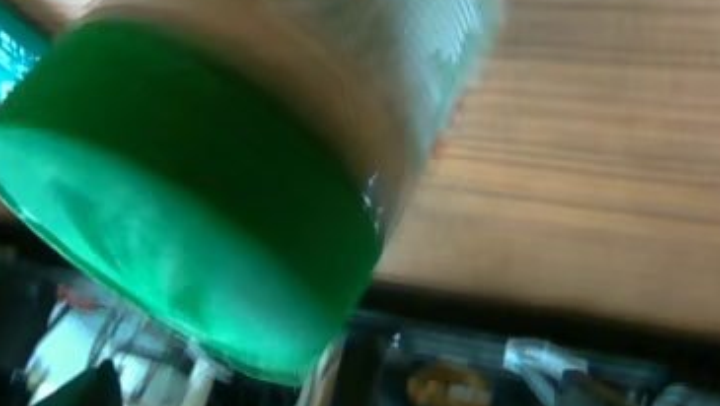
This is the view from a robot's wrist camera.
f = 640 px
Depth to pixel (139, 113), please.
A) 40 mm
B) 167 mm
C) 20 mm
D) 82 mm
D

Hey, which is nearer the camera, pixel (28, 381) or pixel (287, 284)?
A) pixel (28, 381)
B) pixel (287, 284)
B

From where the camera sits, does pixel (190, 81) lie nearer than pixel (4, 241)?
A) No
B) Yes
B

